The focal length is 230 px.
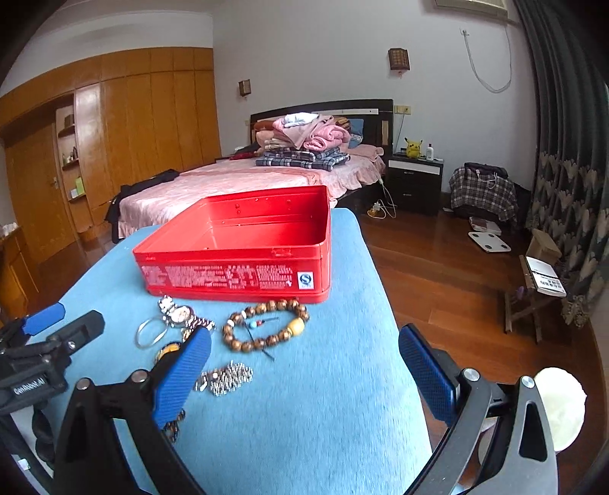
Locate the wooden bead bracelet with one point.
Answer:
(267, 324)

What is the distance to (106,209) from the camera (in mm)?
2161

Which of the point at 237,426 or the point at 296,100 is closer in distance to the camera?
the point at 237,426

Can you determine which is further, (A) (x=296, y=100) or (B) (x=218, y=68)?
(B) (x=218, y=68)

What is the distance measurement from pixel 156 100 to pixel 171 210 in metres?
2.925

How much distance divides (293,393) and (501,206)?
7.032 feet

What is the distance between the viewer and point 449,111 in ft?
4.978

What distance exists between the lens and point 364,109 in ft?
6.394

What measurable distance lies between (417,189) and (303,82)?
181.9 centimetres

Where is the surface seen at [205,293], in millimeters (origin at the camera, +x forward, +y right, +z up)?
(247, -112, -38)

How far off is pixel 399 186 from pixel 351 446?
200.2 centimetres

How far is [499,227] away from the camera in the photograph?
1482 millimetres

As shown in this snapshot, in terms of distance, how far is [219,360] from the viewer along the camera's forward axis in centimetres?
18.3

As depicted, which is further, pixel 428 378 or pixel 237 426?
pixel 237 426

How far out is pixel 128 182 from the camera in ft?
7.641

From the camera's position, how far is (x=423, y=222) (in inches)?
64.92

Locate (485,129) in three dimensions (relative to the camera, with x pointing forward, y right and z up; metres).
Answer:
(1.387, 1.633, 1.175)

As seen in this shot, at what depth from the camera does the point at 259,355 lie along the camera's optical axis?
18.7cm
